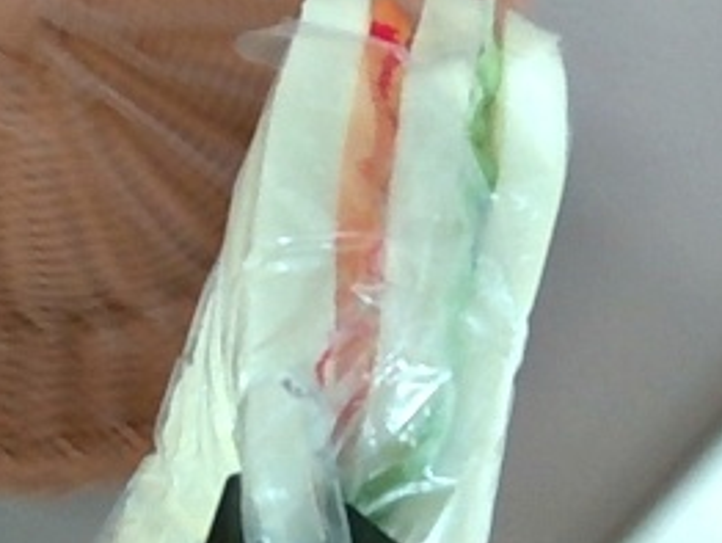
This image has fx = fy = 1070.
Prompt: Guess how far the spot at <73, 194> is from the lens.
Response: 33.7 centimetres.

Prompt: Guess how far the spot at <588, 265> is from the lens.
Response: 35.9 centimetres.

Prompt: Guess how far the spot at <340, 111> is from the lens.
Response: 15.4 centimetres.

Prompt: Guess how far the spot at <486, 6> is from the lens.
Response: 16.5 centimetres.

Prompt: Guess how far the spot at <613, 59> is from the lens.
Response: 33.5 centimetres.

